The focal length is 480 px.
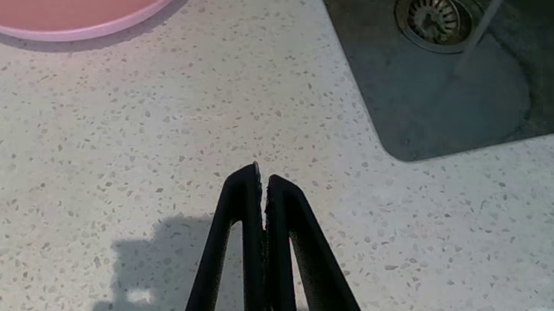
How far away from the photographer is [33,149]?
27.5 cm

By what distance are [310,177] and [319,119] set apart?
41mm

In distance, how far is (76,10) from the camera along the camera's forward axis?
1.079ft

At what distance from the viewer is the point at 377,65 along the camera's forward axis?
636mm

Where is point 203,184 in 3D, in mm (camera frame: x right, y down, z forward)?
(-43, 17, 280)

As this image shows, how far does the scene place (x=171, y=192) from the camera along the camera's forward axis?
0.28 meters

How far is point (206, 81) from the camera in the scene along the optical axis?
0.32m

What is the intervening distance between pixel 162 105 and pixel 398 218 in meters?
0.16

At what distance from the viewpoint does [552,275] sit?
0.936 ft

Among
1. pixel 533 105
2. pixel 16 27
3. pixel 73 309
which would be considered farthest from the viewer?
pixel 533 105

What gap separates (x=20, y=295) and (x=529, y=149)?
0.31m

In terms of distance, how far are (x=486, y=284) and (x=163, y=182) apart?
0.620 feet

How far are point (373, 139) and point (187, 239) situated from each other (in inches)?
5.14

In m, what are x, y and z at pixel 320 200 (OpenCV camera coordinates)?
(0.024, 0.026, 0.286)

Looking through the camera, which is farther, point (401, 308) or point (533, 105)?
point (533, 105)

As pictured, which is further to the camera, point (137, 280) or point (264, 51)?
point (264, 51)

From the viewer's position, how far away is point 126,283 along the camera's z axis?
246 millimetres

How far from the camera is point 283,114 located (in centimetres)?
31.1

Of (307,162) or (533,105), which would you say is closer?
(307,162)

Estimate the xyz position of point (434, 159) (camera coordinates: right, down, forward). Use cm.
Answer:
(9.4, 0.4, 31.1)

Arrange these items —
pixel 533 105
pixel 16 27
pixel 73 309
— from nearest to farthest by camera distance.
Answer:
1. pixel 73 309
2. pixel 16 27
3. pixel 533 105

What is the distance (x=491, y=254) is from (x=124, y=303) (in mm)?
206

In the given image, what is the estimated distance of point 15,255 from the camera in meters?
0.24
